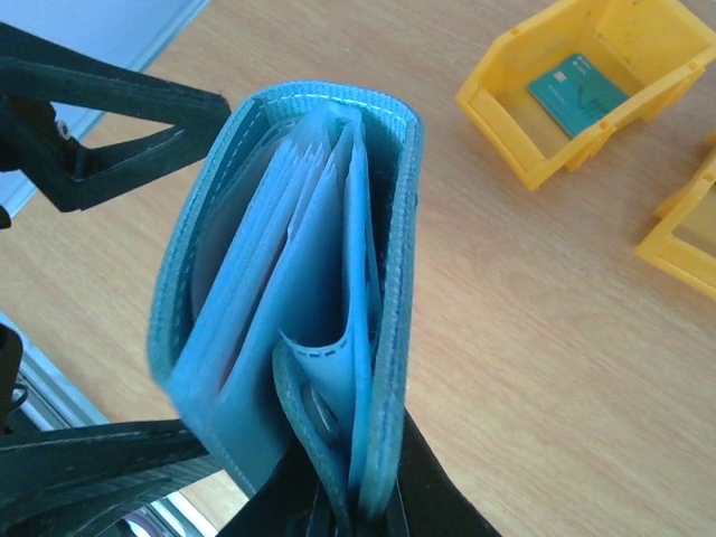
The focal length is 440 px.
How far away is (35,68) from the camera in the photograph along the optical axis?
11.3 centimetres

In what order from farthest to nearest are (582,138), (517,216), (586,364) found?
(517,216) > (586,364) > (582,138)

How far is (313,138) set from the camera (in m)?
0.081

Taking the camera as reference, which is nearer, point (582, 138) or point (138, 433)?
point (138, 433)

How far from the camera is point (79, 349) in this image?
440 millimetres

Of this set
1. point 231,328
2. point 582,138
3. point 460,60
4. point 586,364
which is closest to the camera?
point 231,328

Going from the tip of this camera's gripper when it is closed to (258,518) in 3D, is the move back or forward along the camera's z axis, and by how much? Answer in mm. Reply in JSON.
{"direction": "back", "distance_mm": 44}

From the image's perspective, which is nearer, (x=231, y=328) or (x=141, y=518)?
(x=231, y=328)

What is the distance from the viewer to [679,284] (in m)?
0.383

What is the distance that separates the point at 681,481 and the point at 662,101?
1.043 feet

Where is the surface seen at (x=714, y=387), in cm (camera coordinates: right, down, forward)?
(29.7, 10.1, 36.0)

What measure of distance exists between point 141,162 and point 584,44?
0.468 meters

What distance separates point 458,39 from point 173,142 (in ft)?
1.397

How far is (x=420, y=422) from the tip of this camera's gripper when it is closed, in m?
0.310

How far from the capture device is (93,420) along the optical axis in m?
0.421

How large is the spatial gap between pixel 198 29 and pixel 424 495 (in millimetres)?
594

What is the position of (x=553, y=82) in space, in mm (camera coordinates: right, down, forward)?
(200, -184, 440)

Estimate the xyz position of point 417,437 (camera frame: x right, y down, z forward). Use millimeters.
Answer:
(10, 28, 72)

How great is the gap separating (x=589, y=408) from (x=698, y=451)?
0.282 feet

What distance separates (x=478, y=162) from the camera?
0.435 meters

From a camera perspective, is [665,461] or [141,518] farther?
[141,518]

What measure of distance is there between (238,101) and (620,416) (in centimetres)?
48.4

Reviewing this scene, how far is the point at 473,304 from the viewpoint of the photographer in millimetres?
401

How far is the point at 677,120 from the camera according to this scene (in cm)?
41.9

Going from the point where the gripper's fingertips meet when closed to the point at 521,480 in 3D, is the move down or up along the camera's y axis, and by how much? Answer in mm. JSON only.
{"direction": "down", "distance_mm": 144}

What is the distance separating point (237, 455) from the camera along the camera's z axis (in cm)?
7.0

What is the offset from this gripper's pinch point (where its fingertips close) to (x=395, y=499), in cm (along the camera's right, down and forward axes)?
(0.5, -0.3, -3.8)
